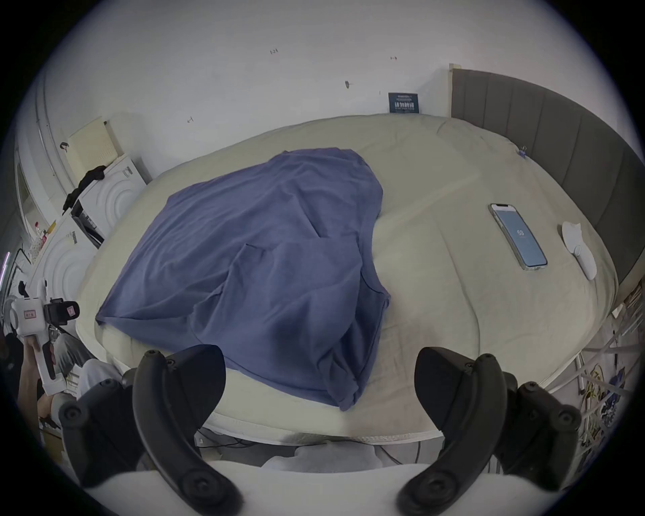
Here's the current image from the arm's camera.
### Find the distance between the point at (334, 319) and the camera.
around 18.5 centimetres

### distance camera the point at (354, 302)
around 19.4 centimetres

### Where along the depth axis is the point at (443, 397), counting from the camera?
around 6.5 centimetres

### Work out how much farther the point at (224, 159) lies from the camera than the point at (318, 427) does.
around 53.8 centimetres

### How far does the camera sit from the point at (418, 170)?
around 34.4 centimetres

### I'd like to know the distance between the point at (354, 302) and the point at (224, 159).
around 80.0 centimetres

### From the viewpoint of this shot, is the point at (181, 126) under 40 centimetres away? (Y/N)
N

